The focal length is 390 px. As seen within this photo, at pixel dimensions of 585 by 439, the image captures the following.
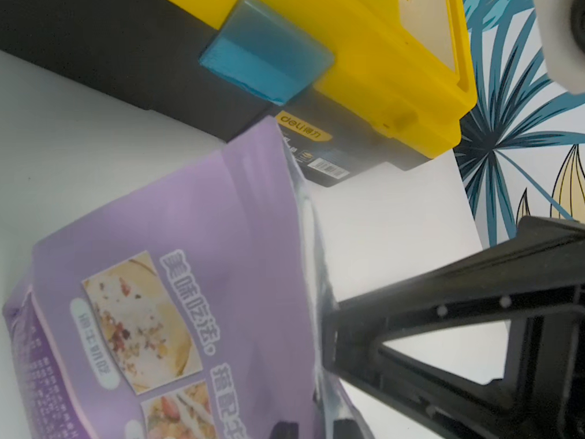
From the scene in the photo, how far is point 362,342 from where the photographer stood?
109 millimetres

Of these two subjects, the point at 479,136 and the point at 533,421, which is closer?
the point at 533,421

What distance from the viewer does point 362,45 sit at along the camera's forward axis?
0.790ft

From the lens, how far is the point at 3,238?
0.250 meters

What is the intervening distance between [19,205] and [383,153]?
0.269 meters

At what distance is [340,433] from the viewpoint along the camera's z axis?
3.41 inches

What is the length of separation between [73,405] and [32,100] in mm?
211

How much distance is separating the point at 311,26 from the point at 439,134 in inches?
5.54

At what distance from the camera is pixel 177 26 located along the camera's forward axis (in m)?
0.226

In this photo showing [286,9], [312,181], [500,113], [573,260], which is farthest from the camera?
[500,113]

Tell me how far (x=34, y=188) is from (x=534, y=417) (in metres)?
0.296

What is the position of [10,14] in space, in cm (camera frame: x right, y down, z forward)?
(-16.5, -11.4, 23.7)

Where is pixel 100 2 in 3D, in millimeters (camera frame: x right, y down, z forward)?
(-104, -111, 217)

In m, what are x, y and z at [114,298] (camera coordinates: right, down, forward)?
(-0.067, 0.028, 0.151)

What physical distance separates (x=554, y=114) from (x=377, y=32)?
48.6 centimetres

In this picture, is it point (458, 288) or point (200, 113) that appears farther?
point (200, 113)

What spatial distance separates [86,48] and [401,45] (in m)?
0.204

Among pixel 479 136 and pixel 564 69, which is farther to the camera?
pixel 479 136

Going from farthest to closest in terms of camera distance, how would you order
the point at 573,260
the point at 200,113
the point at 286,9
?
the point at 200,113 > the point at 286,9 > the point at 573,260

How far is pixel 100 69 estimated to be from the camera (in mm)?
279

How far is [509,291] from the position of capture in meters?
0.097

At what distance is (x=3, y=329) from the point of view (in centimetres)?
23.8

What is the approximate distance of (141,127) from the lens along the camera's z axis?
321mm
